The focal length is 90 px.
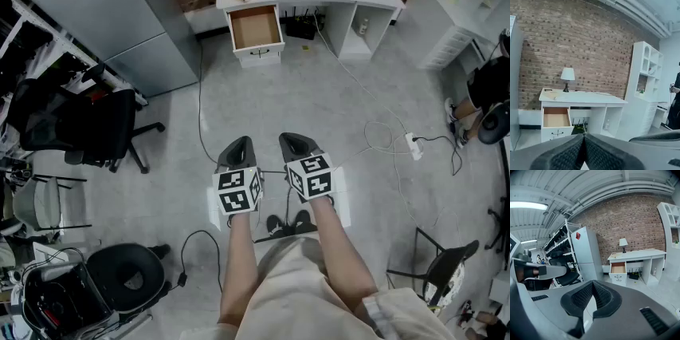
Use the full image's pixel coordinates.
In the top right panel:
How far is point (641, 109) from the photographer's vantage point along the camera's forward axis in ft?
5.881

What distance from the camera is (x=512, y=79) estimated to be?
2.859ft

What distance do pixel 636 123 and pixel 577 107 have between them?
1.240m

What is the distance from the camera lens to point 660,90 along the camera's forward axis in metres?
2.563

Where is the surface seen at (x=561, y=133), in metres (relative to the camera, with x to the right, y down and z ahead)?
(-0.323, 0.487, 0.850)

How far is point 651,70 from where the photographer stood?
2.242 m

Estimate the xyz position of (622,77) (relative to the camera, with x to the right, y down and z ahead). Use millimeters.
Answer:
(624, -180, 2160)

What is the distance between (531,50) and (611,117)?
1.719 m

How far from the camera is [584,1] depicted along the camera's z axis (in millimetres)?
1463

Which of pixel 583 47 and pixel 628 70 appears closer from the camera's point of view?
pixel 583 47

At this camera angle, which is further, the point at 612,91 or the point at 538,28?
the point at 612,91

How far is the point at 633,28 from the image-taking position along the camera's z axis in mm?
2111

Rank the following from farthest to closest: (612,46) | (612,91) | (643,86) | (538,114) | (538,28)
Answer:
(643,86) > (612,91) > (612,46) > (538,114) > (538,28)

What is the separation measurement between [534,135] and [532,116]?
0.327 metres

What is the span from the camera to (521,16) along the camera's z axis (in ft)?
3.379

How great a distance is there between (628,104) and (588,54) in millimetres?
1372

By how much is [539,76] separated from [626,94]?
1852 mm

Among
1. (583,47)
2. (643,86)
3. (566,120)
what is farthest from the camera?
(643,86)

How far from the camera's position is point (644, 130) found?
179.3 cm

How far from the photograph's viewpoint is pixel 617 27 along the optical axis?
6.188 feet

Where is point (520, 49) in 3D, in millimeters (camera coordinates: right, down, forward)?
(-986, -498, 1010)

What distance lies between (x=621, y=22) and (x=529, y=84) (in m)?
2.223

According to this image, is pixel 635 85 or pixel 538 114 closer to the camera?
pixel 538 114
